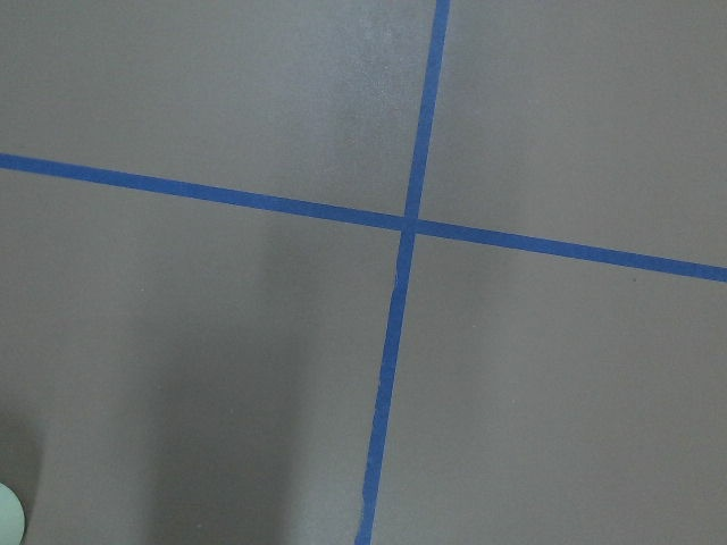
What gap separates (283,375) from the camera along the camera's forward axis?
0.349m

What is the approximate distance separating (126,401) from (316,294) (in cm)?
14.1

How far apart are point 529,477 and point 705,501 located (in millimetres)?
124

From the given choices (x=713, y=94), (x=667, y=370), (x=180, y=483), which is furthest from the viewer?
(x=713, y=94)

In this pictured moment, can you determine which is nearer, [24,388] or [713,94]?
[24,388]

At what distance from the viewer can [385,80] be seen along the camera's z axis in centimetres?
37.6

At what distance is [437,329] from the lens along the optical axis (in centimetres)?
35.8

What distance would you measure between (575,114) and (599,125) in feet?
0.063

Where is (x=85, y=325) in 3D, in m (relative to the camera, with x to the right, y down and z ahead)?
(-0.184, 0.036, 0.346)

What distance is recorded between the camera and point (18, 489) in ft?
1.089

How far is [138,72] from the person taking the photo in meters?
0.367

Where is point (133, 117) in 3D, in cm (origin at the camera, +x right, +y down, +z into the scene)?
(-16.0, -10.6, 36.3)

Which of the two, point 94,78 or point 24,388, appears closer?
point 24,388

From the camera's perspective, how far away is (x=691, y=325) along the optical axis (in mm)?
368

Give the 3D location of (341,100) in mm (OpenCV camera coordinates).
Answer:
(-16, -121, 372)

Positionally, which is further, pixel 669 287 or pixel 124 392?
pixel 669 287

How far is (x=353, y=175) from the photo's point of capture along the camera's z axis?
0.366m

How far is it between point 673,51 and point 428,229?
231 mm

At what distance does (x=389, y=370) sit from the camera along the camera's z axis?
0.353 meters

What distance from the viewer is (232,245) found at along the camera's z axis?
35.7 centimetres

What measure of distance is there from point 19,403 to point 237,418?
5.53 inches

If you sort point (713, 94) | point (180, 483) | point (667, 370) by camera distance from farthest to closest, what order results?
point (713, 94)
point (667, 370)
point (180, 483)

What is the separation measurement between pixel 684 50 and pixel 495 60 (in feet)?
0.474
